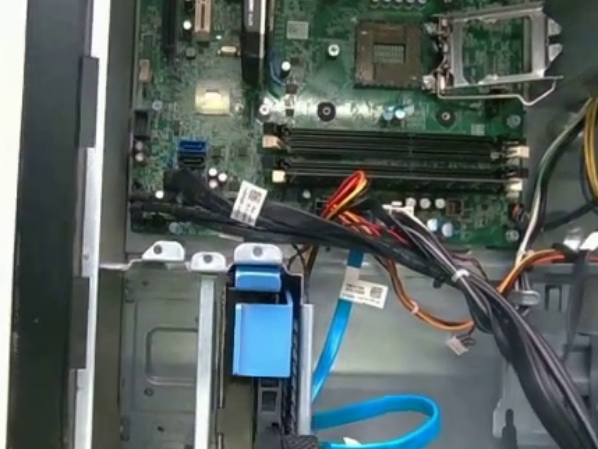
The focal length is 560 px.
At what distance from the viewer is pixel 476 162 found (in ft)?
1.163

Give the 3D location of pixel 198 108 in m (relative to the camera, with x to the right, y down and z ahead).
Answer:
(-0.063, -0.073, 0.346)

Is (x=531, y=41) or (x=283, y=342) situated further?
(x=531, y=41)

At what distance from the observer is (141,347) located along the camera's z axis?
0.344 metres

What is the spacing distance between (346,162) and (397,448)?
0.182 meters

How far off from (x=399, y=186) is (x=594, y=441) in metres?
0.169

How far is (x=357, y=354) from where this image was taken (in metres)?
0.361

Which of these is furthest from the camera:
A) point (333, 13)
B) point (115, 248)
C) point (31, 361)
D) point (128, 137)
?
point (333, 13)

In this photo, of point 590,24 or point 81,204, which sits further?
point 590,24

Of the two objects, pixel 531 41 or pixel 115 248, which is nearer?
pixel 115 248

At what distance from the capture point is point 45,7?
18.4 centimetres

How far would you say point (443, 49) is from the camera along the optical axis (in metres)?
0.360

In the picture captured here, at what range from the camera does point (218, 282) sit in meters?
0.206

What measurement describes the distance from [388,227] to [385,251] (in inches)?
0.72

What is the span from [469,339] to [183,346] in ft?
0.598

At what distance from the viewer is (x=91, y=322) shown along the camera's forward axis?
0.604ft

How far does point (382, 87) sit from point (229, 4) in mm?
110

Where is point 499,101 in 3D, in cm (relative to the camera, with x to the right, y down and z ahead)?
(12.3, -7.6, 35.7)

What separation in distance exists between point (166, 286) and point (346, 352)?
0.406 ft

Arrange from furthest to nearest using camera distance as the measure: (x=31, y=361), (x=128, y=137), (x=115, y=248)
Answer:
(x=128, y=137) > (x=115, y=248) > (x=31, y=361)

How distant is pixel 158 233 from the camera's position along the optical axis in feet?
1.123

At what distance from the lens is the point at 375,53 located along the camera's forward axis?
0.361 metres

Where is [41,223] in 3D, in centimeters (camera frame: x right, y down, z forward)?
(-8.6, 0.0, 17.8)
